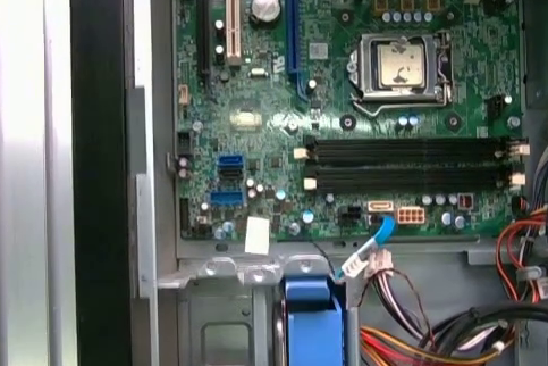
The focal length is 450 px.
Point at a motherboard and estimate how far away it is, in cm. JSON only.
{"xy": [350, 98], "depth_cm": 31.4}
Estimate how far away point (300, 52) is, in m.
0.32
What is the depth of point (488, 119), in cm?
31.8
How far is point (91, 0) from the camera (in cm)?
15.6
